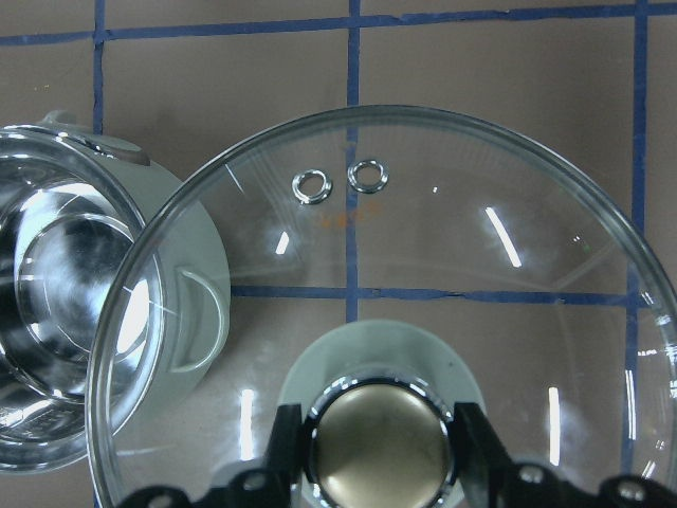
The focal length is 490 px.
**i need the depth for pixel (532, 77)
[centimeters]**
Approx. 40.8 centimeters.

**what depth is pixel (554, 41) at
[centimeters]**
Approx. 40.5 centimeters.

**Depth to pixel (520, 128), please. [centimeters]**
Approx. 41.1 centimeters.

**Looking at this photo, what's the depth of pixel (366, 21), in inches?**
Approx. 16.8 inches.

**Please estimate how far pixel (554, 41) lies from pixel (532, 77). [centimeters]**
Approx. 3.4 centimeters.

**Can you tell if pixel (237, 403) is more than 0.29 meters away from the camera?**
Yes.

